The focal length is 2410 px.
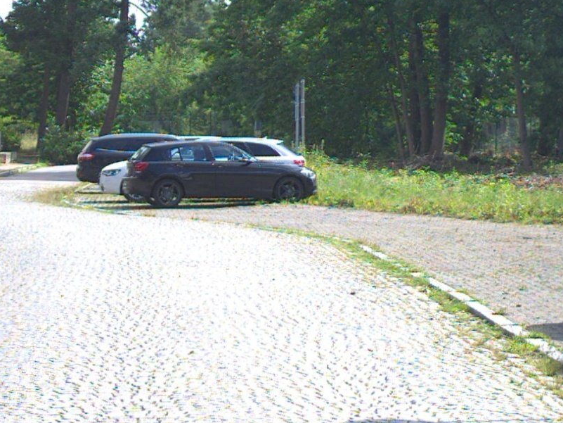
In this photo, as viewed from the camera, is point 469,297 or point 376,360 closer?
point 376,360

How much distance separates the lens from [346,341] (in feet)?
59.2

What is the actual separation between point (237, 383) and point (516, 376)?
2.33 meters

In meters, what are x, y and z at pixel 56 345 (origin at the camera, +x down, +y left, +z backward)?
(0.95, 1.60, -17.12)

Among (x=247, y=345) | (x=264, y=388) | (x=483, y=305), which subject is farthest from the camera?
(x=483, y=305)

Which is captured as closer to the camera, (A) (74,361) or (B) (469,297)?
(A) (74,361)

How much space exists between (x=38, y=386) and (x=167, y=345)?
297 cm

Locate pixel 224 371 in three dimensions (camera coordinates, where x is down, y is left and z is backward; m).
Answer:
(1.02, 0.37, -15.50)

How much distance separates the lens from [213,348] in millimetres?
17198

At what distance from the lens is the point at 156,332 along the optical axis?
18.4 metres

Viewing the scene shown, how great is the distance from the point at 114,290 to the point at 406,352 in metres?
5.92

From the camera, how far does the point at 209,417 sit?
510 inches

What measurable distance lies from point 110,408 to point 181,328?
5445 mm

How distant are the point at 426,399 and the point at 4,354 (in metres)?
3.60

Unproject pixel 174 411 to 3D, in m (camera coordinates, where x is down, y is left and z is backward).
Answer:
(1.09, 0.59, -13.29)

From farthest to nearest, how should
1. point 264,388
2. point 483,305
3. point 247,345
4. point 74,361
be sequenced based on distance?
point 483,305 > point 247,345 > point 74,361 > point 264,388

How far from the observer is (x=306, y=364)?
1607cm

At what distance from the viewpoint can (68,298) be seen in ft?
71.4

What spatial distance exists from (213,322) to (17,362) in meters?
3.81

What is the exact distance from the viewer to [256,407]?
13509 mm

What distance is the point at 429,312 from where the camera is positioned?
21.3 meters

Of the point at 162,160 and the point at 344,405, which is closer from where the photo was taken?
the point at 344,405

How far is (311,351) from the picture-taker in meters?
17.1
